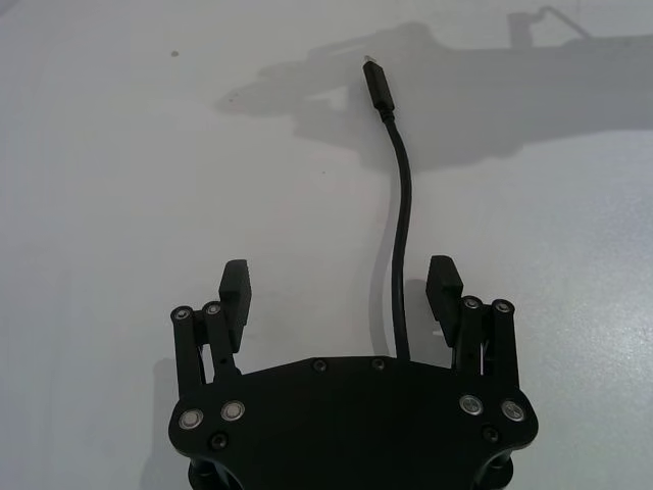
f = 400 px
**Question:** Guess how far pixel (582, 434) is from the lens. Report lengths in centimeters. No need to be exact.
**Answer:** 14 cm

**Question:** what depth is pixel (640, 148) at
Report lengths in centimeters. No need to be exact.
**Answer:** 19 cm

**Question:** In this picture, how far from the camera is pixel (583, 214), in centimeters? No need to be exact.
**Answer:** 18 cm

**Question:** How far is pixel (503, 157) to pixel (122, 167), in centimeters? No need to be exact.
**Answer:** 21 cm

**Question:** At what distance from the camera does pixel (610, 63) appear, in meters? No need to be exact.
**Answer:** 0.21 m

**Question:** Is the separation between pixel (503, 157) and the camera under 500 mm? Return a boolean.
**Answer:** True

